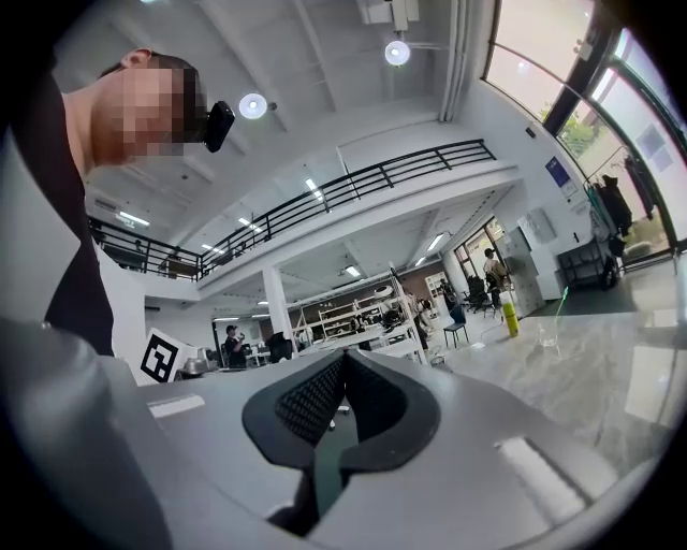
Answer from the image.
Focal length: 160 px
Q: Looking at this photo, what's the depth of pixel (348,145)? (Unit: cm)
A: 335.6
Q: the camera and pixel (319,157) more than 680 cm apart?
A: no
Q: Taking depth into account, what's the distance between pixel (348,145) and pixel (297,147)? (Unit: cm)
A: 128.7
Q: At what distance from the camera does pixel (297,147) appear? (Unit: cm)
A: 344.4
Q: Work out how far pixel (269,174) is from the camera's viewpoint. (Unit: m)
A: 3.660
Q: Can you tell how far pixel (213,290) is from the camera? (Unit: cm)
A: 313.5
